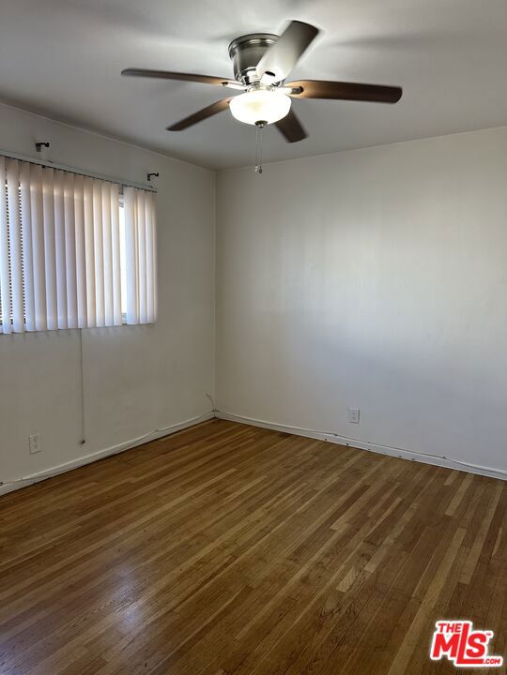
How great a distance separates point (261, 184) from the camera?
4320 millimetres

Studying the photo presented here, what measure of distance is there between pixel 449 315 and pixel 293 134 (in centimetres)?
189

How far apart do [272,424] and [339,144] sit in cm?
262

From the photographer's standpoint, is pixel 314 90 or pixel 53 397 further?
pixel 53 397

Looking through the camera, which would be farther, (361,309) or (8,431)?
(361,309)

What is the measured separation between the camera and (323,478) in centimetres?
331

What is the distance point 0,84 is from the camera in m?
2.55

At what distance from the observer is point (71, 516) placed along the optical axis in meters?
2.72

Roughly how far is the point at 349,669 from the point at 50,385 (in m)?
2.56

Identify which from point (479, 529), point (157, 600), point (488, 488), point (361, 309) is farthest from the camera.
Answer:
point (361, 309)

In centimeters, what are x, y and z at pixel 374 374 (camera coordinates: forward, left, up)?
(386, -103, -32)

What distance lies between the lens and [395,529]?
8.59ft

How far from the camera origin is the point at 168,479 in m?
3.27

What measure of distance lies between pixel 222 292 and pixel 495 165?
8.69 ft

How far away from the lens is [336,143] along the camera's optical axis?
361cm

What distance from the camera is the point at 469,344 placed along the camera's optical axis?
135 inches

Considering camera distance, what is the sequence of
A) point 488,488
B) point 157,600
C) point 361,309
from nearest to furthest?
point 157,600 < point 488,488 < point 361,309

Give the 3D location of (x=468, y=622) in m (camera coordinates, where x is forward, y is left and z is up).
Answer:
(1.89, -0.91, -1.20)

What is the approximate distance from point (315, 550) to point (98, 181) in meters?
2.93

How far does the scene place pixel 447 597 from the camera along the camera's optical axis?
2041 mm

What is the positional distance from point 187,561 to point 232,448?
1.67 meters

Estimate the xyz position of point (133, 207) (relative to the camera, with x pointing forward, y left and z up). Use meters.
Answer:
(3.67, 0.98, 1.06)

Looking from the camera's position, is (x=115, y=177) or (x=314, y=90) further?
(x=115, y=177)
